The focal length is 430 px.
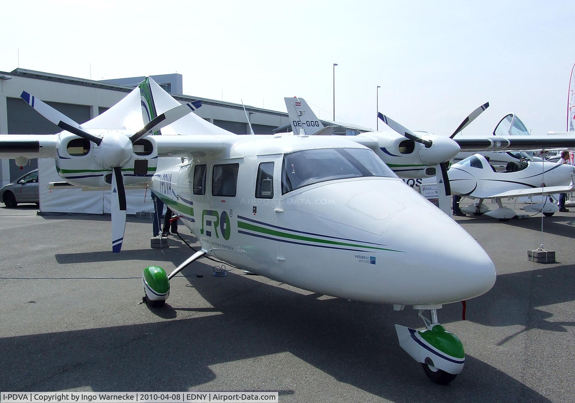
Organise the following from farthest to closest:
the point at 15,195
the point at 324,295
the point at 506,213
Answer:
the point at 15,195
the point at 506,213
the point at 324,295

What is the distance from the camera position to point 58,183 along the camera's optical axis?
9.67 m

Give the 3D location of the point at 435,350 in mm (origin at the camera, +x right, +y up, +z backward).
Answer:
(1465, -1474, -4211)

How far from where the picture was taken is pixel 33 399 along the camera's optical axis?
160 inches

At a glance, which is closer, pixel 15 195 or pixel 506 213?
pixel 506 213

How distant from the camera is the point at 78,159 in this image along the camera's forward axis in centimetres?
609

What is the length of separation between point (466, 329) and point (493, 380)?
1561 millimetres

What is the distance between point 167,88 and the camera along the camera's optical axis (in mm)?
49094

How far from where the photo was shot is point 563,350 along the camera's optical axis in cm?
512

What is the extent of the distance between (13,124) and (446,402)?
3007 cm

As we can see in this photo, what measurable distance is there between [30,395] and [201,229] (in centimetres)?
371

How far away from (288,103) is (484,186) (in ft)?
30.8

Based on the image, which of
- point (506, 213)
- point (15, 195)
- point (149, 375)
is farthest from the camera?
point (15, 195)

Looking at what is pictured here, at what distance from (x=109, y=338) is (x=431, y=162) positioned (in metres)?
6.09

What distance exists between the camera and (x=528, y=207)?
645 inches

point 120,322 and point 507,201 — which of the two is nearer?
point 120,322

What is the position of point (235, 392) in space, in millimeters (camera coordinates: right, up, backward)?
(-508, -1874, -4184)

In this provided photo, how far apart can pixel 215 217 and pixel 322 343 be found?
2669 mm

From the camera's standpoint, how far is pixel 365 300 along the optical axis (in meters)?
4.48

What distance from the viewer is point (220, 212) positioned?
670cm

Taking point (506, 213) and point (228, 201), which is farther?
point (506, 213)

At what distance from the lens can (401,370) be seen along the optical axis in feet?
15.1

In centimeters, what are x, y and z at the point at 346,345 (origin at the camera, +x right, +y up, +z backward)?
(74, -179, -530)
